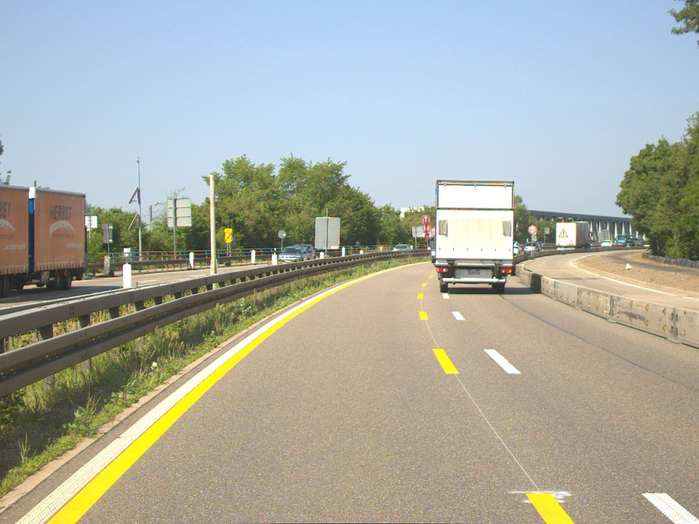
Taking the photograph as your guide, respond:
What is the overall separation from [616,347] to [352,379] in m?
6.67

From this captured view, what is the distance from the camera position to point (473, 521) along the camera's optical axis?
27.5ft

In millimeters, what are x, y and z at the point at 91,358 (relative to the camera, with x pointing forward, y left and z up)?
(13934, 2407, -889)

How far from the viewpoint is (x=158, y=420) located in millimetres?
13111

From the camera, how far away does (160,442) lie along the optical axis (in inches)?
459

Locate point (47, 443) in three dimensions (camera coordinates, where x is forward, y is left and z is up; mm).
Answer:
(11235, 2265, -1354)

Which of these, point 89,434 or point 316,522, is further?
point 89,434

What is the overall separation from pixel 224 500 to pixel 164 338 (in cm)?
1051

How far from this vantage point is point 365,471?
403 inches

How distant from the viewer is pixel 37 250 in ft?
183

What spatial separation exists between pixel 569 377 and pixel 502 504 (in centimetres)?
888

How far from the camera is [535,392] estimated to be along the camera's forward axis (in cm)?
1551

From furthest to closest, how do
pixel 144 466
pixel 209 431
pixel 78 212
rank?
pixel 78 212
pixel 209 431
pixel 144 466

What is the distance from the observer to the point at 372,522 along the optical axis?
8.31 m

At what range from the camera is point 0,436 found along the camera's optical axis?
1138 centimetres

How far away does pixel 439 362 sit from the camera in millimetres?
19820

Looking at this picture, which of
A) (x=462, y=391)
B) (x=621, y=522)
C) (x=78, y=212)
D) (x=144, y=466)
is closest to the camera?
(x=621, y=522)

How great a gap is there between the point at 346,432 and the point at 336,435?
11cm

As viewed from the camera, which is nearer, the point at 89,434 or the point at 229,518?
the point at 229,518

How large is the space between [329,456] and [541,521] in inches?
113

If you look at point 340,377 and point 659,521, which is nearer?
point 659,521

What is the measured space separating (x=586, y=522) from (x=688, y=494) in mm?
1288

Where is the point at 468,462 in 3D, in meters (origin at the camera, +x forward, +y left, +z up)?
(10.75, -0.85, -1.43)
